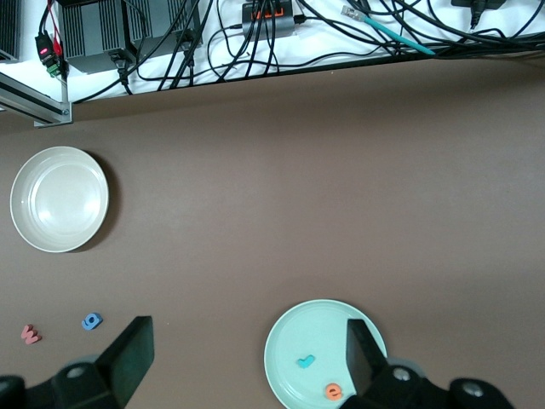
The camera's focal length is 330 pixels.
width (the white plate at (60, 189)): 189 mm.
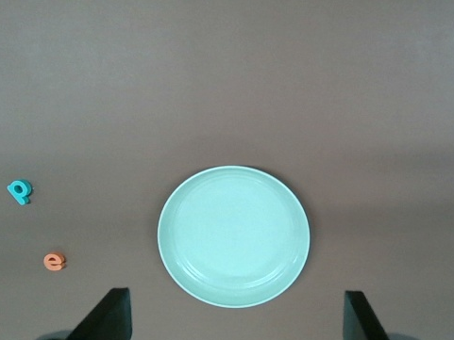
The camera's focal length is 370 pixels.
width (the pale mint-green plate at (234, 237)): 198 mm.
